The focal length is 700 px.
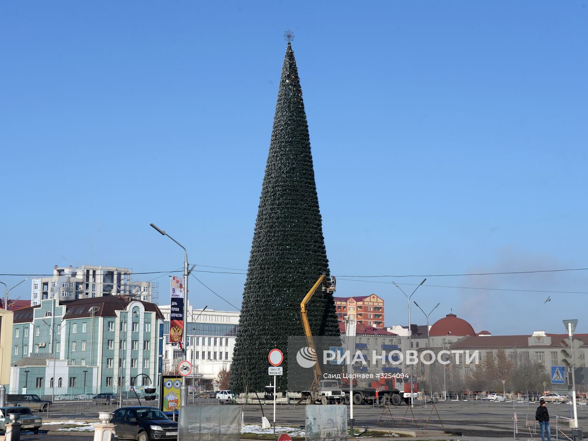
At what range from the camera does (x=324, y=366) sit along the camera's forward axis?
57.5 metres

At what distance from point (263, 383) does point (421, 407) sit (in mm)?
12923

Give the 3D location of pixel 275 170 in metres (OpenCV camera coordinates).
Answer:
(-1.60, -4.22, 59.18)

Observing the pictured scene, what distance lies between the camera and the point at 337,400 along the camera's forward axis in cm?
5213

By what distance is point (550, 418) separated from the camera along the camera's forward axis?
1585 inches

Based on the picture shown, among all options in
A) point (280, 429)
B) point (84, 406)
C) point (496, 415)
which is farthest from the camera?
point (84, 406)

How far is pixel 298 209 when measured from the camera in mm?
58350

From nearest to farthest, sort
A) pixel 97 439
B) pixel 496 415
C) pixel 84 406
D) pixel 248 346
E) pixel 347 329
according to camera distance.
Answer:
pixel 97 439 → pixel 347 329 → pixel 496 415 → pixel 248 346 → pixel 84 406

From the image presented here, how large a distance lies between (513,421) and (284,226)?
2637 cm

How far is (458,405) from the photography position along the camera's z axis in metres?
63.1

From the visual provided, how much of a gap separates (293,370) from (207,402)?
58.6ft

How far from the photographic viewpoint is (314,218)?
58.9 meters

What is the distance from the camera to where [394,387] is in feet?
190

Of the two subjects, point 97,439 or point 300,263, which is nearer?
point 97,439

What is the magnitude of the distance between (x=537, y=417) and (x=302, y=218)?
35220 mm

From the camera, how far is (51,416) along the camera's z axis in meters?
47.9

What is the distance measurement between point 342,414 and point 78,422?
21547mm

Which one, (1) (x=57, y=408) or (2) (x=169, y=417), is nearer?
(2) (x=169, y=417)

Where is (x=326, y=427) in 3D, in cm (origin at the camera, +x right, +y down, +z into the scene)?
(92, 582, 1965)

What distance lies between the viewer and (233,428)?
59.5ft

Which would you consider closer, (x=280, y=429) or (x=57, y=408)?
(x=280, y=429)

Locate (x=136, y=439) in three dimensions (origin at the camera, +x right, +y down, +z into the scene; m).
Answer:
(-5.60, 7.79, 24.84)

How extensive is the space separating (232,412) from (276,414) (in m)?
25.4
